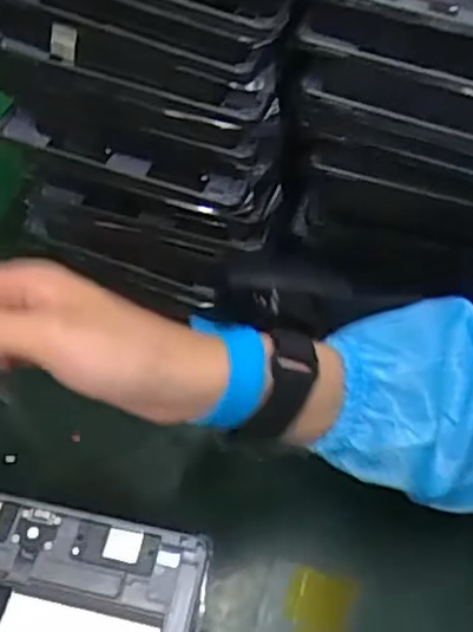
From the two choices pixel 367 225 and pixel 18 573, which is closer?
pixel 18 573

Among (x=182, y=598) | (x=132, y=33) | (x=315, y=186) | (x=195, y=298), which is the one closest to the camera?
(x=182, y=598)

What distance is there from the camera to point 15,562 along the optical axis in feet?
1.176

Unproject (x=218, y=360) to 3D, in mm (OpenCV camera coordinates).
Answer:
(-8, 21, 348)

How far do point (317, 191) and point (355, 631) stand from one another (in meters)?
0.264

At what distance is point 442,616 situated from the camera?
0.427 metres

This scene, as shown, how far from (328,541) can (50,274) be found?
23.4 centimetres

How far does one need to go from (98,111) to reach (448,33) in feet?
0.655

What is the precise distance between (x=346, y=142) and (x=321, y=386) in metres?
0.152

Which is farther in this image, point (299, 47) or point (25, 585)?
point (299, 47)

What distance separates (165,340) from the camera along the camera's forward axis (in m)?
0.338

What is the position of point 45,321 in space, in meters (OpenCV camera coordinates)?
(-0.083, 0.002, 0.325)

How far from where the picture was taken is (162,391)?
345 millimetres

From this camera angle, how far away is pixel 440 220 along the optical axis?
47.6 centimetres

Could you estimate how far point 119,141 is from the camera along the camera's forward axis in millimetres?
447

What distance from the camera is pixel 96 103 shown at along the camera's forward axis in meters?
0.424

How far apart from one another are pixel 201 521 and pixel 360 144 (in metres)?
0.247

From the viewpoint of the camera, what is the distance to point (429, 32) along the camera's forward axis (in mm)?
380

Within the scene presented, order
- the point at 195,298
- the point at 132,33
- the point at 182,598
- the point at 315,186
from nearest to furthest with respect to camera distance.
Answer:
1. the point at 182,598
2. the point at 132,33
3. the point at 315,186
4. the point at 195,298

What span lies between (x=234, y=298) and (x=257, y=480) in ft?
0.466

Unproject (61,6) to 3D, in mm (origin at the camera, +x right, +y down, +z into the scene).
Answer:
(-95, -168, 395)

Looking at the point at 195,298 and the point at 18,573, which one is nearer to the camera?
the point at 18,573

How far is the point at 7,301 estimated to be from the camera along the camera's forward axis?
0.346m
